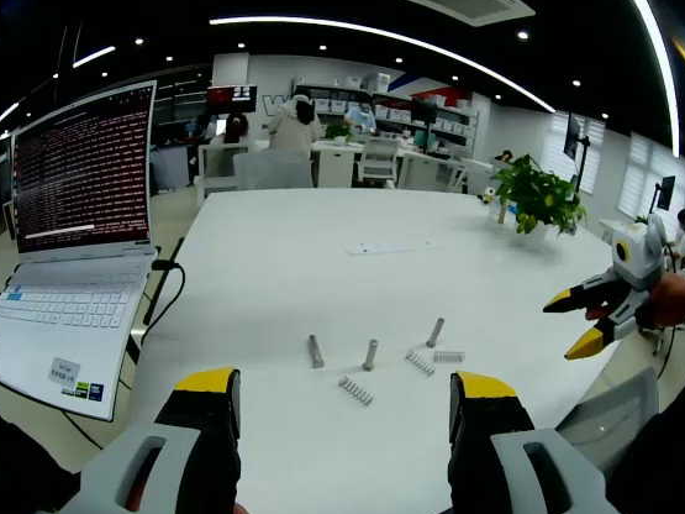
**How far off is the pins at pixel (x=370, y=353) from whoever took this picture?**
33.9cm.

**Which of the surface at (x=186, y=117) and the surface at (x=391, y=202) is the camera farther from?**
The surface at (x=186, y=117).

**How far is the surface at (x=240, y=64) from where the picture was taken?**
430.3cm.

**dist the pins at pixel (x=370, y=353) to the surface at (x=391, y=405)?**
7.9cm.

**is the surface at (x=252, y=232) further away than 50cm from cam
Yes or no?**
Yes.

